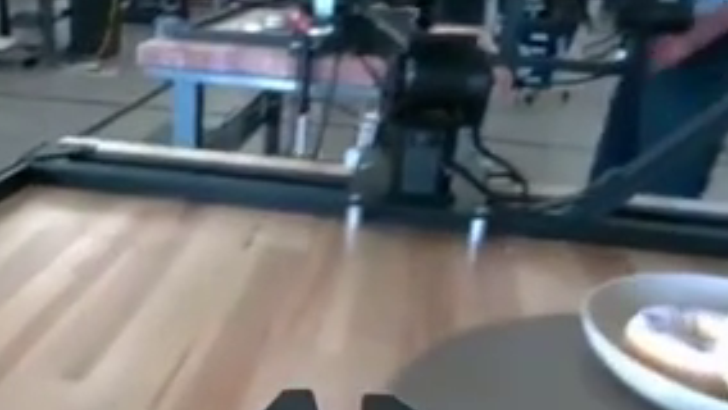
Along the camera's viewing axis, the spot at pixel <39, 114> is 419 centimeters out.
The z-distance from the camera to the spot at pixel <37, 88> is 464 centimeters.
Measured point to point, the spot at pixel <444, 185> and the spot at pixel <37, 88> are 436 centimeters apart.
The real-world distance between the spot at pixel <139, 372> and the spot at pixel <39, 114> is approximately 406 centimeters.
